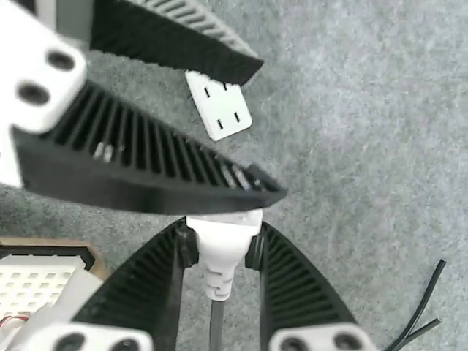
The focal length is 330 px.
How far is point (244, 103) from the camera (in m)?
0.24
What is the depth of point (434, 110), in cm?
27.1
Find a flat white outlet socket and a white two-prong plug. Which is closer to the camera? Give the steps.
Flat white outlet socket: pixel (219, 110), depth ≈ 23.5 cm
White two-prong plug: pixel (219, 257), depth ≈ 12.6 cm
Comparison: 12.6 < 23.5
Closer to the camera: white two-prong plug
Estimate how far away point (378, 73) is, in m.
0.26
